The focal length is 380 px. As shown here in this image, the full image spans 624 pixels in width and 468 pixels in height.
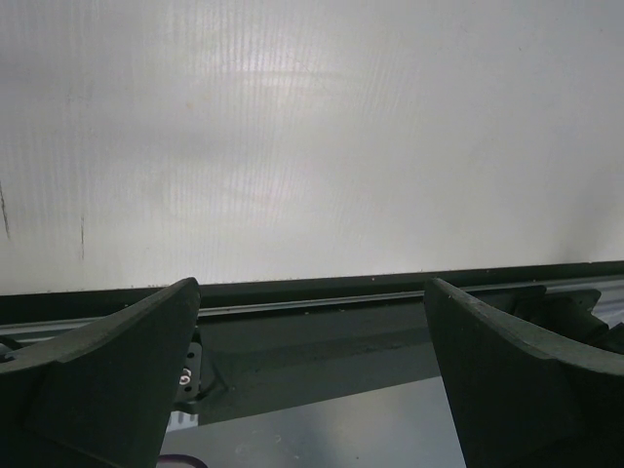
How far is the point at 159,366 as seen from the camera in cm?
11.2

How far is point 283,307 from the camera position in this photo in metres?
0.356

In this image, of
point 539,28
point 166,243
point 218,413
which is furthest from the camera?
point 218,413

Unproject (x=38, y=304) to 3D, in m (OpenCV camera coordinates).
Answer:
(-0.192, 0.045, 0.263)

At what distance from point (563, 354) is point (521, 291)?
0.492 metres

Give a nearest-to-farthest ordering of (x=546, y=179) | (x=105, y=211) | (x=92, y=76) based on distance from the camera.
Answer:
1. (x=92, y=76)
2. (x=105, y=211)
3. (x=546, y=179)

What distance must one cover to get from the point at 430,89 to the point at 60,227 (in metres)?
0.289

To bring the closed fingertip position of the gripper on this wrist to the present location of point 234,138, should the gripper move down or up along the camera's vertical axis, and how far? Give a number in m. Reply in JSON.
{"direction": "up", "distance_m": 0.087}

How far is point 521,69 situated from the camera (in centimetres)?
33.4

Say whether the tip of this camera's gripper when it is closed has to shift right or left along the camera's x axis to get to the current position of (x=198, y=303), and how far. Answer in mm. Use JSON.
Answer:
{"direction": "left", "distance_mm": 45}

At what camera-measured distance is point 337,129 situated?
0.956 feet

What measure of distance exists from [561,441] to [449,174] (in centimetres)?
31.8

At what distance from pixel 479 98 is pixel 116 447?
0.352m

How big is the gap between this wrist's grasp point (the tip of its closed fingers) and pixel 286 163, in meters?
0.158

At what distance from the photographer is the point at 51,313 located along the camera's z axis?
0.269 m

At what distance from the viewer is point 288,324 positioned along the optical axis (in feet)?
1.195

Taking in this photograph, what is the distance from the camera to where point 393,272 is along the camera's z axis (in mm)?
392

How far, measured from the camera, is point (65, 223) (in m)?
0.246

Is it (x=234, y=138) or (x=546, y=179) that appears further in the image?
(x=546, y=179)

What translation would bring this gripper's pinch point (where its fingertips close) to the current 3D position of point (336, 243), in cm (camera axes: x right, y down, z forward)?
(2.1, -1.4, 19.4)

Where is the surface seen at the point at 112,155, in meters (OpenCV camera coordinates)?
(-0.127, -0.053, 0.238)

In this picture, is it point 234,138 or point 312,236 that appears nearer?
point 234,138

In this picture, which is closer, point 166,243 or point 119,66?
point 119,66

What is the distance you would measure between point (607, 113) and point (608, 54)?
68mm

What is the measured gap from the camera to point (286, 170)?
0.290 m

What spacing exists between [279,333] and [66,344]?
0.957 feet

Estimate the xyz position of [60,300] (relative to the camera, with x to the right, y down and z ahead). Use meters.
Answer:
(-0.180, 0.043, 0.268)
